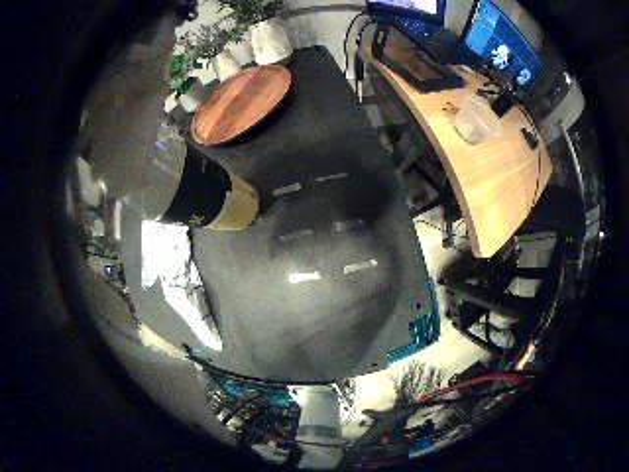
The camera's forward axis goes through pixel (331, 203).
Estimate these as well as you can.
<question>I need to know if the surface at (303, 166) is closer than 110 millimeters to the camera.</question>
<answer>no</answer>
<question>Report the depth value at the surface at (378, 142). Measure in millimeters.</question>
<answer>244 millimeters, roughly.</answer>
<question>Could you work out the distance between the surface at (303, 166) and the surface at (378, 142) (millimeters)?</question>
<answer>136 millimeters</answer>
<question>how far away is the surface at (384, 327) from the camera in this shot
Measure in millimeters.</question>
<answer>I'd estimate 173 millimeters.</answer>
<question>What distance is the surface at (352, 270) from the camera at (millimeters)?</question>
<answer>The depth is 196 millimeters.</answer>
<question>For this photo, is the surface at (376, 227) or the surface at (435, 156) closer to the camera?</question>
<answer>Closer: the surface at (376, 227)</answer>
<question>Please tell me the depth of the surface at (329, 315) as seen from the camera. Measure in millimeters.</question>
<answer>About 180 millimeters from the camera.</answer>
